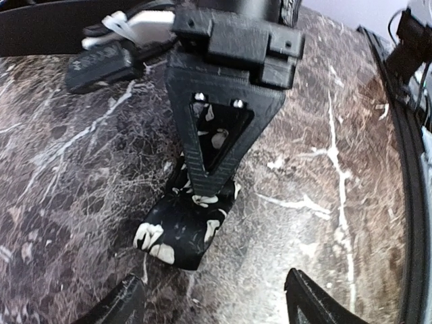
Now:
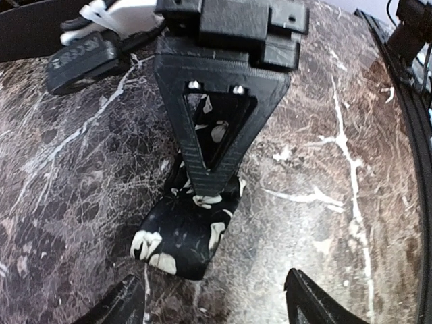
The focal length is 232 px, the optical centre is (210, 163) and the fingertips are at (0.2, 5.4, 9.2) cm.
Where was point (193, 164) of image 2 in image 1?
[194, 166]
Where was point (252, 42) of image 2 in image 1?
[252, 64]
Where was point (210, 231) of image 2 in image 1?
[206, 227]
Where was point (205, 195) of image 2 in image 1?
[203, 195]
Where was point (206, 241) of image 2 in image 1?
[202, 235]
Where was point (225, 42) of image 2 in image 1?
[229, 62]
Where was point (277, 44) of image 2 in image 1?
[275, 66]
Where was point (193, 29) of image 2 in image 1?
[202, 48]
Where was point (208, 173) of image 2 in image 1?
[206, 176]
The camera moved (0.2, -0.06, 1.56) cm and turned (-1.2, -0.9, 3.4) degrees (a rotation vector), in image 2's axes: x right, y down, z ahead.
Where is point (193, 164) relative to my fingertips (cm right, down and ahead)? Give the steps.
In image 1: (194, 166)
Lens distortion: small
Without the rotation = (194, 166) rotated by (1.2, 0.9, -3.4) degrees = (198, 162)
Shift in x = 198 − 193 = 5 px, too small to triangulate
Depth ≈ 12.9 cm
Right of the camera = (x − centre x) × depth / focal length = (193 − 210) × 12.9 / 232 = -0.9 cm
Down from the camera = (y − centre y) × depth / focal length = (164 − 163) × 12.9 / 232 = 0.1 cm
From the fingertips = (right, down, depth) − fingertips = (-0.9, 0.1, 12.9) − (0.2, 5.4, 9.2) = (-1.1, -5.3, 3.7) cm
If I closed now, would that point be between the fingertips? no
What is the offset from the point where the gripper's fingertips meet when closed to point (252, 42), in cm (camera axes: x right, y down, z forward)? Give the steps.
In image 1: (252, 64)
Lens distortion: too large to triangulate
Depth ≈ 8.8 cm
Right of the camera ≈ 1.8 cm
Down from the camera ≈ -5.1 cm
From the fingertips = (right, down, depth) − fingertips = (1.8, -5.1, 8.8) − (0.2, 5.4, 9.2) = (1.6, -10.5, -0.4) cm
If I closed now, would that point be between the fingertips? no
